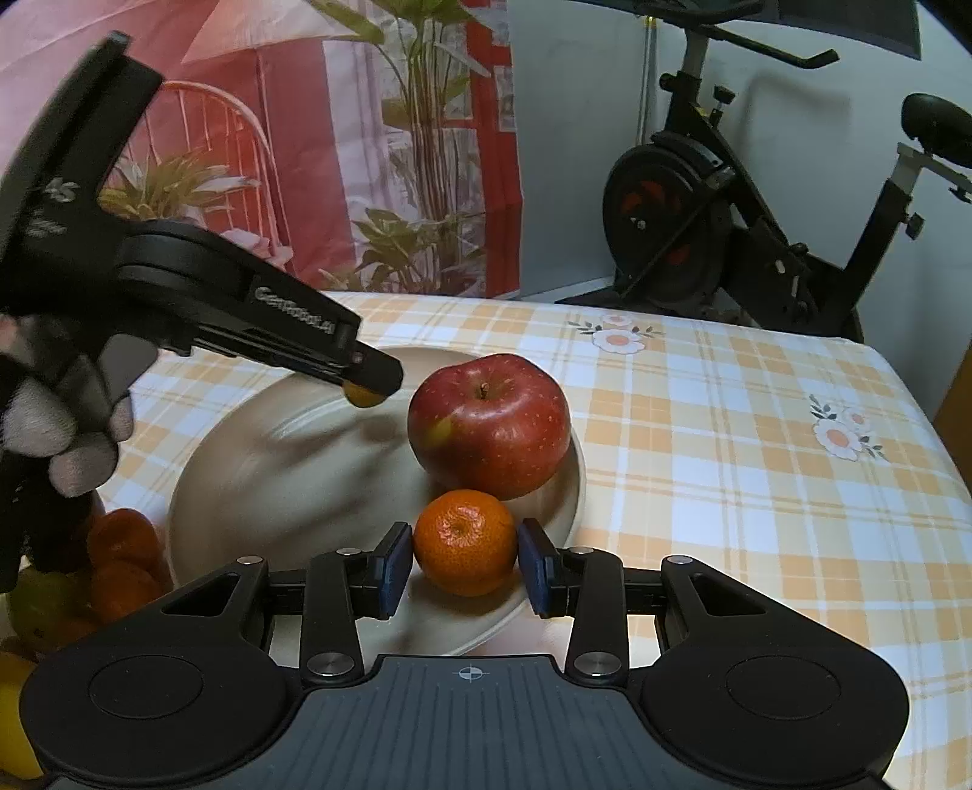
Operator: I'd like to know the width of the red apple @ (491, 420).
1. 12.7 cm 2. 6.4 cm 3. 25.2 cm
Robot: 2. 6.4 cm
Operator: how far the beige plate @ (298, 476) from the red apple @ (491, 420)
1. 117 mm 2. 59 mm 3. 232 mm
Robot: 1. 117 mm
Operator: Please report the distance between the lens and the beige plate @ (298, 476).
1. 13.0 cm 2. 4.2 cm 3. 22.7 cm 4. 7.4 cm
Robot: 3. 22.7 cm
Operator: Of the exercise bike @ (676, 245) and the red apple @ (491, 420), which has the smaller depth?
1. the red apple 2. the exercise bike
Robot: 1. the red apple
